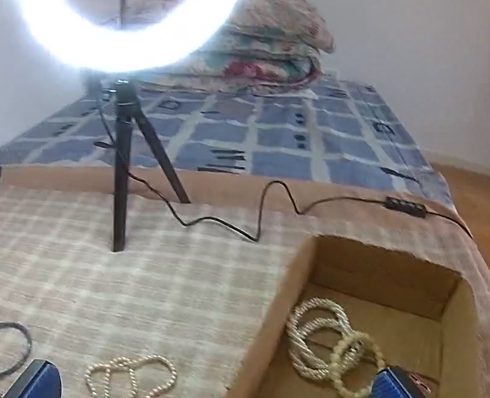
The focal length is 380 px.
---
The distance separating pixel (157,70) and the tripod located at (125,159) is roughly 791 mm.
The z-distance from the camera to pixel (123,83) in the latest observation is 412 mm.
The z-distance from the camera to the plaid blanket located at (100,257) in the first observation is 413 mm.
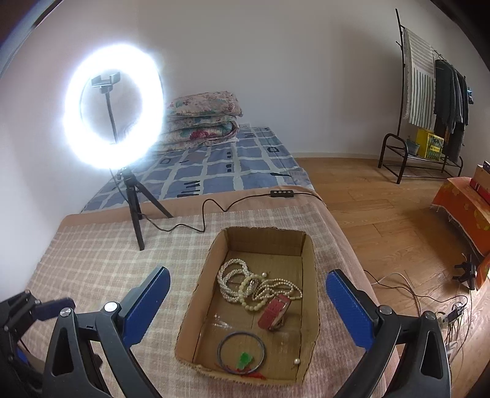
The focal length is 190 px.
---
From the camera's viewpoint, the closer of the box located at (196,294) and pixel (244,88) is the box located at (196,294).
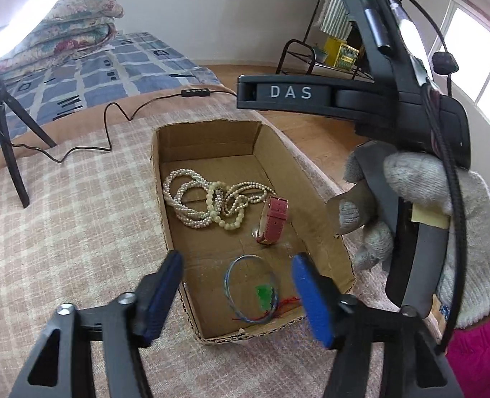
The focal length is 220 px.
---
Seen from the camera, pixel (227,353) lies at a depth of 178 mm.
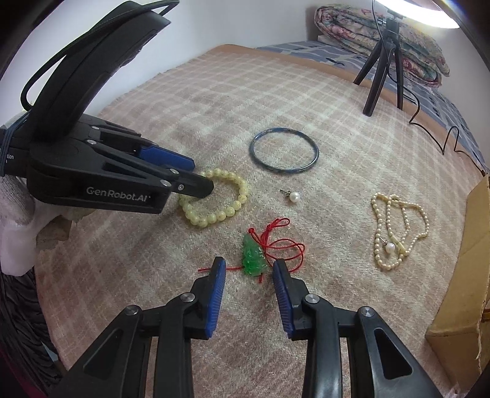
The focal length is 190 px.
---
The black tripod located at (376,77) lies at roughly 189 mm from the camera.
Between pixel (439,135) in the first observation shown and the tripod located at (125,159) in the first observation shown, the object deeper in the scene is pixel (439,135) in the first observation shown.
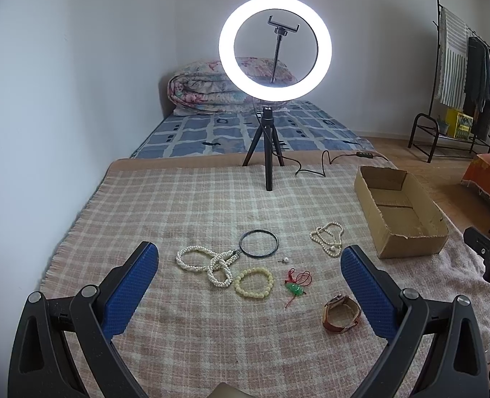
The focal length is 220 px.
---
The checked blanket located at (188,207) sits 490 mm from the camera.
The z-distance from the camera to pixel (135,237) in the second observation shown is 447 mm.
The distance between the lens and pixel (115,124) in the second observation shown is 293 mm.
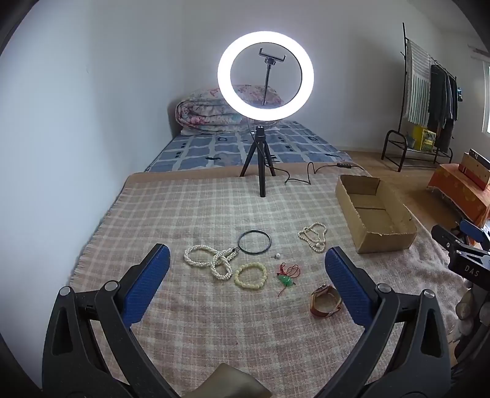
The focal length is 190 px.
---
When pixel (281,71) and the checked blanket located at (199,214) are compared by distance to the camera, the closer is the checked blanket located at (199,214).
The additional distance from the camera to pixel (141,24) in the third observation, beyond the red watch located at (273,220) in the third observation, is 751 mm.
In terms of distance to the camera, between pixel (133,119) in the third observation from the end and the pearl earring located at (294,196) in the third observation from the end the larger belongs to pixel (133,119) in the third observation from the end.
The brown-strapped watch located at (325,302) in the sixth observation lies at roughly 265 mm from the camera.
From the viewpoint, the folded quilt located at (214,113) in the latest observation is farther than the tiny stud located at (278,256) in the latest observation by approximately 805 mm.
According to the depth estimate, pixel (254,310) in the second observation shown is 278 mm from the camera.
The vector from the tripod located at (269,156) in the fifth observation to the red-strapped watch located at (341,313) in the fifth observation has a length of 397 mm.
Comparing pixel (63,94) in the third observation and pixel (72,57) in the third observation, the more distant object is pixel (72,57) in the third observation.
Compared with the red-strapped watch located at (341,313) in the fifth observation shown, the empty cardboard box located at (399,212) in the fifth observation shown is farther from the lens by 166 mm.
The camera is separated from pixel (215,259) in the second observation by 331 mm.
